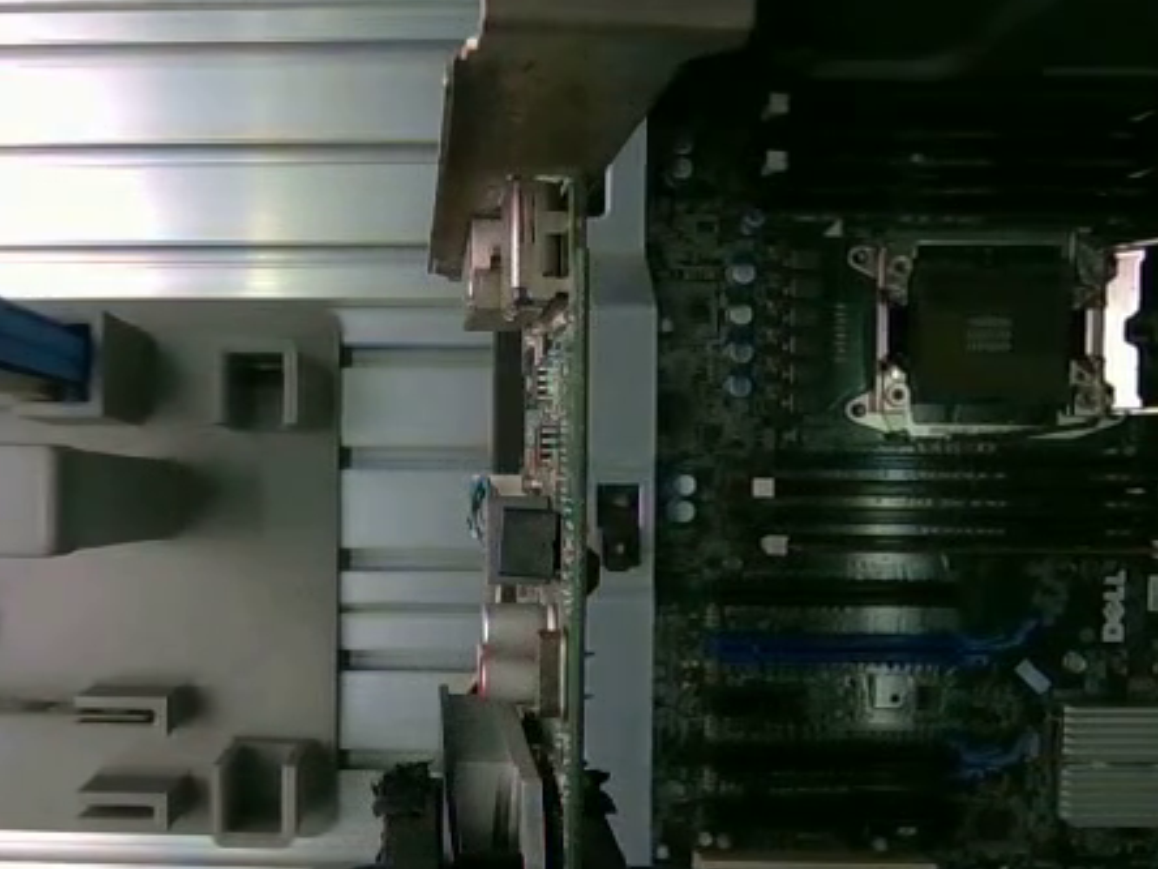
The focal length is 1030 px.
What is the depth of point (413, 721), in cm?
40.6
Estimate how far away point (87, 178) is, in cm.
40.6
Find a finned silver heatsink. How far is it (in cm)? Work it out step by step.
Pixel: (1125, 778)
Edges: (1125, 705), (1125, 828)
Span in the image = 828 − 705 = 123 px
Physical span ≈ 4.5 cm
Distance from the camera = focal length × physical span ÷ span in the image = 1030 × 4.5 ÷ 123 = 37.7 cm
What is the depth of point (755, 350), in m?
0.378
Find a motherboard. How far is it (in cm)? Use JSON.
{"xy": [968, 314], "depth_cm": 37.4}
